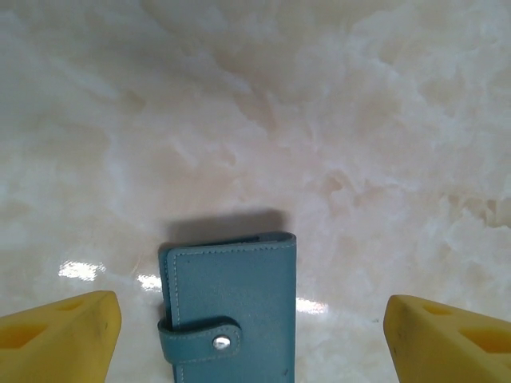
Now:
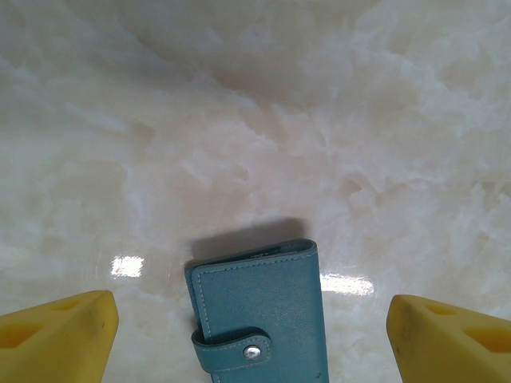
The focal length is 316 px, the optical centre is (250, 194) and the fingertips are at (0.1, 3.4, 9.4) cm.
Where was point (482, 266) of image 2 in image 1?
[443, 275]
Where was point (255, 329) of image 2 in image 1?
[227, 319]
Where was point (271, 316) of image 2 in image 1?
[245, 306]
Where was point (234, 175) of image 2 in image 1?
[221, 159]
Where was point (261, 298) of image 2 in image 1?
[236, 287]
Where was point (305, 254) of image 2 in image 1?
[285, 244]
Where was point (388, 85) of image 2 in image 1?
[375, 91]
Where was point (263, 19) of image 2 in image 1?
[268, 7]
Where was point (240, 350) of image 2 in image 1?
[209, 340]
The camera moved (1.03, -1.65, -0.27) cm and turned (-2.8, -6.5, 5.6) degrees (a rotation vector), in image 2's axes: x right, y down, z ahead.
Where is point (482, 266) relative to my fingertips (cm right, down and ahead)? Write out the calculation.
In image 1: (443, 275)
Lens distortion: small
With the camera's turn undone = (443, 275) rotated by (2.8, 6.5, -5.6) degrees = (501, 242)
Parallax in y = 242 - 266 = -24 px
Pixels from centre = 242 - 194 = 48 px
Depth = (focal length * move down - pixels from centre * move ahead) / parallax = (316 * (-1.65) - 48 * (-0.27)) / (-24) = (-521.4 - (-12.96)) / (-24) = -508.44 / (-24) = 21.2 cm
Right of the camera: about 15.9 cm
Down from the camera: about 4.9 cm
From the fingertips = (right, down, depth) - fingertips = (15.9, 4.9, 21.2) - (0.1, 3.4, 9.4) = (15.8, 1.5, 11.8) cm
Would the fingertips close on that exact spot? no
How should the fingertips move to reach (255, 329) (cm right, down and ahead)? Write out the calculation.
In image 1: (227, 319)
Lens distortion: small
With the camera's turn undone = (227, 319) rotated by (2.8, 6.5, -5.6) degrees = (274, 301)
Parallax in y = 301 - 329 = -28 px
Pixels from centre = 301 - 194 = 107 px
Depth = (focal length * move down - pixels from centre * move ahead) / parallax = (316 * (-1.65) - 107 * (-0.27)) / (-28) = (-521.4 - (-28.89)) / (-28) = -492.51 / (-28) = 17.6 cm
Right of the camera = (x - centre x) * depth / focal length = (255 - 250) * 17.6 / 316 = 0.3 cm
Down from the camera = (y - centre y) * depth / focal length = (329 - 194) * 17.6 / 316 = 7.5 cm
From the fingertips = (right, down, depth) - fingertips = (0.3, 7.5, 17.6) - (0.1, 3.4, 9.4) = (0.2, 4.1, 8.2) cm
Would the fingertips close on that exact spot? no
